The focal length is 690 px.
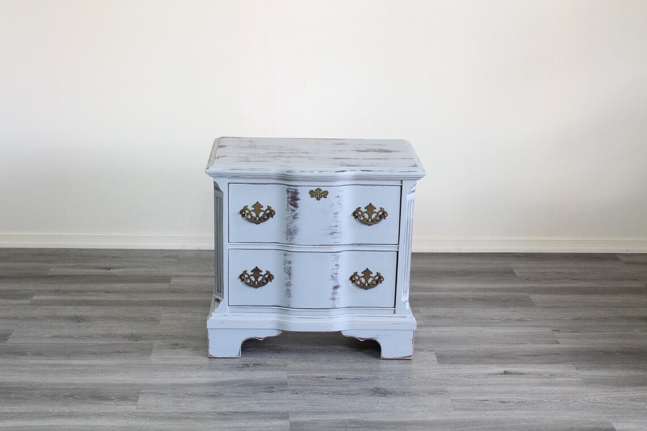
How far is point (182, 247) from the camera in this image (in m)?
3.30

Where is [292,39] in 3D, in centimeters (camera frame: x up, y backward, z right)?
(78, -306, -14)

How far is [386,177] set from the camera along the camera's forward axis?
2213 millimetres

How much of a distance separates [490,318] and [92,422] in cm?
151

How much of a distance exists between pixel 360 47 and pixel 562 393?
5.55 ft

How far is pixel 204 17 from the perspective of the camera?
3020mm

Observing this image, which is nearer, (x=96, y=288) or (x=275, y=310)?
(x=275, y=310)

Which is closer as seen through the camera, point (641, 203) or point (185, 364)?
point (185, 364)

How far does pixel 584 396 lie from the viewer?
221 centimetres

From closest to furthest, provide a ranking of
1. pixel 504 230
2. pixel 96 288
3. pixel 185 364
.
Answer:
pixel 185 364, pixel 96 288, pixel 504 230

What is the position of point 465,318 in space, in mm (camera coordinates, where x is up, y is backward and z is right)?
(-404, -2707, 555)

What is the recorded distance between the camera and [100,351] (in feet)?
7.83

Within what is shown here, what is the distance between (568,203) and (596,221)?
6.8 inches

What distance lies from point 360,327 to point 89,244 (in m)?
1.55

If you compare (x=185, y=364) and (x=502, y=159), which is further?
(x=502, y=159)

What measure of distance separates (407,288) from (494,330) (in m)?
0.46

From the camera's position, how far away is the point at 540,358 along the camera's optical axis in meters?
2.44

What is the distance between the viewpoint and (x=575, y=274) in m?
3.15

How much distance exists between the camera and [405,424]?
2.06 m

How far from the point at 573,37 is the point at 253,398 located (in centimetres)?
216

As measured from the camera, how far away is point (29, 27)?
118 inches

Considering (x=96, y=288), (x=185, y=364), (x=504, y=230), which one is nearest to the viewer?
(x=185, y=364)

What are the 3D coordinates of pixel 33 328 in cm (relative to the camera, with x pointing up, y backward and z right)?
(-41, -253, -106)
